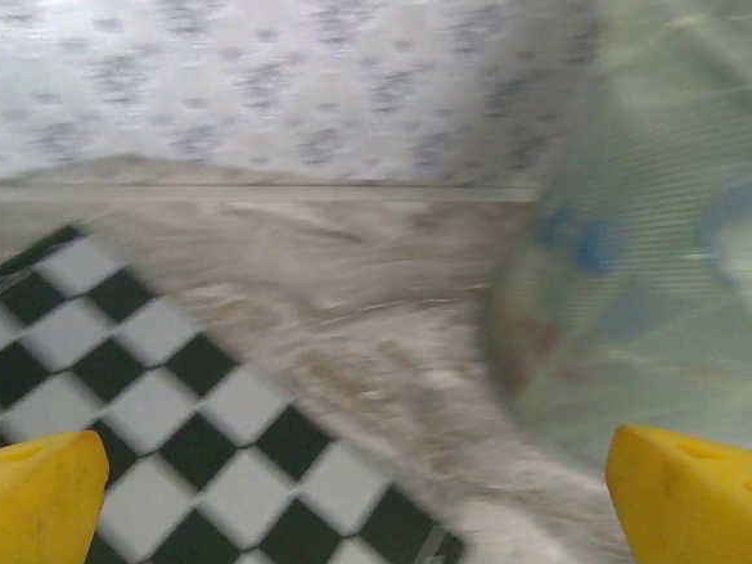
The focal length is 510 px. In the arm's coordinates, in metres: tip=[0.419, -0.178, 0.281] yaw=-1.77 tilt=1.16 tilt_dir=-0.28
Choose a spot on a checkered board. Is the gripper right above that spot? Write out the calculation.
Checkered board: at (122, 409)
Going straight down, the gripper lands: below the image
Gap right in the image ~ -0.099 m
Gap up in the image ~ 0.098 m
Image right, in the arm's axes = (cos(yaw), sin(yaw)) = (cos(-1.77), sin(-1.77)) = (-0.198, -0.980)
Image up, in the arm's axes = (-sin(yaw), cos(yaw)) = (0.980, -0.198)
Move = gap right * image right + gap up * image up = -0.099 * (-0.198, -0.980) + 0.098 * (0.980, -0.198) = (0.116, 0.078) m
Goal = tip + move = (0.419, -0.178) + (0.116, 0.078) = (0.535, -0.100) m
Length of the move = sqrt(0.116**2 + 0.078**2) = 0.140 m
Lined up (within 0.02 m)? 0.140 >= 0.02, so no
